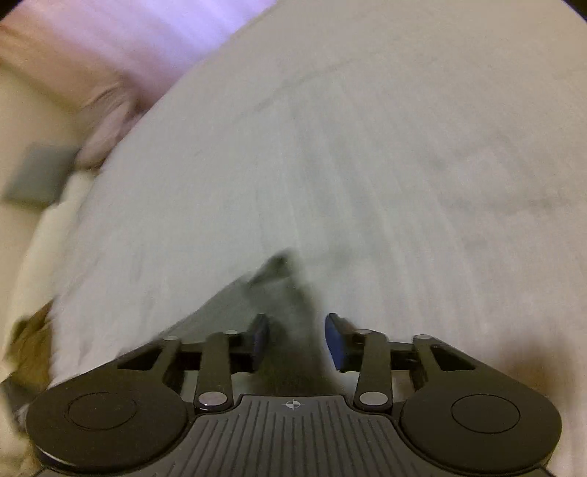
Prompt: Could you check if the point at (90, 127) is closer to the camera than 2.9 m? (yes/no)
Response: yes

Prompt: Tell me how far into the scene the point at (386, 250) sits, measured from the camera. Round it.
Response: 16 cm or so.

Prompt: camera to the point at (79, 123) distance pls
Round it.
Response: Approximately 118 cm.

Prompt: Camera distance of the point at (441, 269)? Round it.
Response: About 13 cm from the camera.

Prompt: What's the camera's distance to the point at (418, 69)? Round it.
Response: Around 19 cm.

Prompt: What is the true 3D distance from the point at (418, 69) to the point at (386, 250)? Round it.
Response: Estimated: 19 cm.

